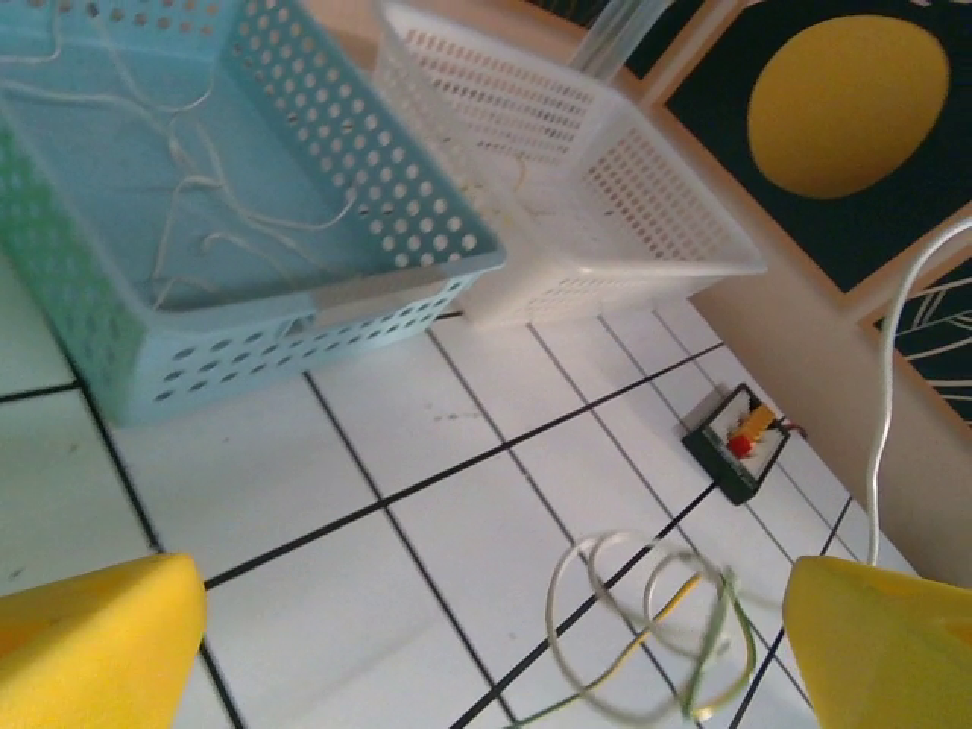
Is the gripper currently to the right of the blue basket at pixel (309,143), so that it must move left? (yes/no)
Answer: Yes
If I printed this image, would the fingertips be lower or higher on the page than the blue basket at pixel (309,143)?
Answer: Lower
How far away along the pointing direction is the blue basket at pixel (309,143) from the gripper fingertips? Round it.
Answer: About 14 in
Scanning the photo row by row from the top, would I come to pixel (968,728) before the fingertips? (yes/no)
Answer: No
